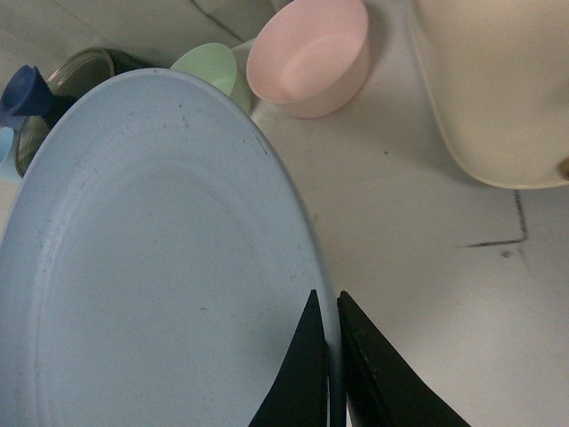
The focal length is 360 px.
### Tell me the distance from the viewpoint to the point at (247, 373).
119 millimetres, roughly.

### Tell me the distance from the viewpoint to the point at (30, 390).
184 millimetres, roughly.

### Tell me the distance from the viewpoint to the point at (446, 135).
248 millimetres, roughly.

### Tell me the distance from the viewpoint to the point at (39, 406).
180 millimetres, roughly.

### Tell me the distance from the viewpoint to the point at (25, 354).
190 millimetres, roughly.

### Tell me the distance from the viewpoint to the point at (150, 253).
155 millimetres, roughly.

